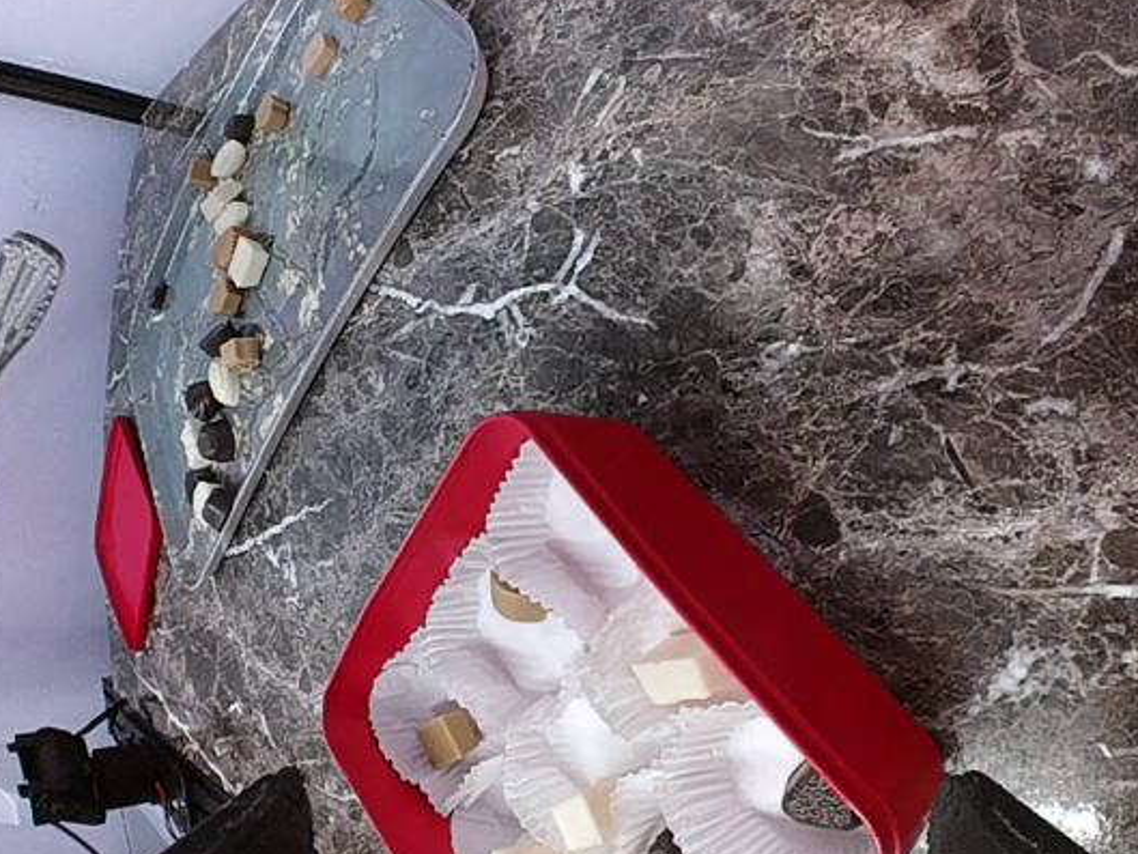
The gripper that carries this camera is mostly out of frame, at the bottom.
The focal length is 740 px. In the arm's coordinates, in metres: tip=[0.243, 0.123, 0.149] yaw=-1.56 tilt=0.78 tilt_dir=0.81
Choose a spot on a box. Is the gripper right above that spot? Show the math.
Box: pixel (769, 624)
Where the gripper would land: (893, 645)
Offset right in the picture ≈ -0.027 m
Offset up in the picture ≈ 0.011 m
Picture right, in the arm's axes = (cos(yaw), sin(yaw)) = (cos(-1.56), sin(-1.56)) = (0.011, -1.000)
Picture up, in the arm's axes = (-sin(yaw), cos(yaw)) = (1.000, 0.011)
Move = offset right × picture right + offset up × picture up = -0.027 × (0.011, -1.000) + 0.011 × (1.000, 0.011) = (0.011, 0.027) m
New position = tip + move = (0.243, 0.123) + (0.011, 0.027) = (0.254, 0.150) m
Distance to move = √(0.011² + 0.027²) = 0.029 m
Lined up (within 0.02 m)? 0.029 ≥ 0.02, so no
